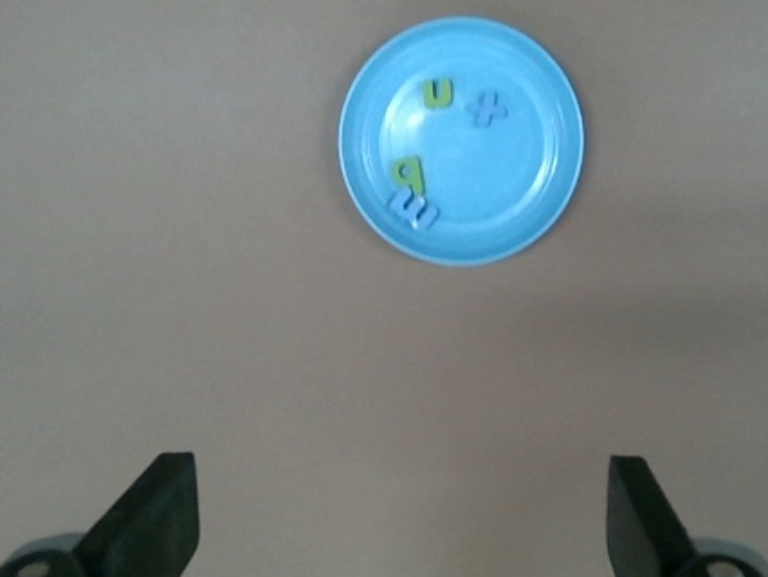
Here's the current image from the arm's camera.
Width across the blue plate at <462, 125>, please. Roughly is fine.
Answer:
20 cm or so.
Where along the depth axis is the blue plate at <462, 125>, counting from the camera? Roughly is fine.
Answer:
59 cm, roughly.
